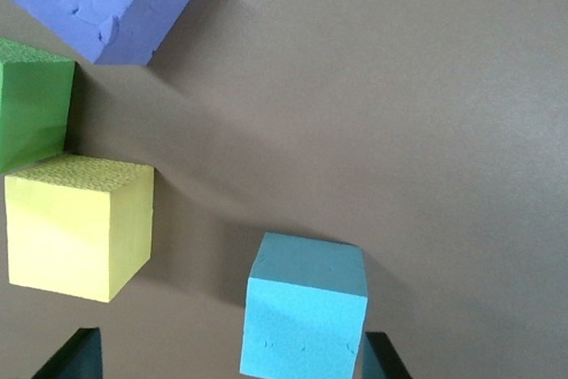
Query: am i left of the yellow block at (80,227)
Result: no
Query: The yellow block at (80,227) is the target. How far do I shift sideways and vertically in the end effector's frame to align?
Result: To center the yellow block at (80,227) on the tool axis, the gripper moves 8.3 centimetres to the left and 3.5 centimetres up.
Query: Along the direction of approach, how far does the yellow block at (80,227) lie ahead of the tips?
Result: The forward offset of the yellow block at (80,227) from the gripper's fingertips along the tool axis is 7.0 centimetres.
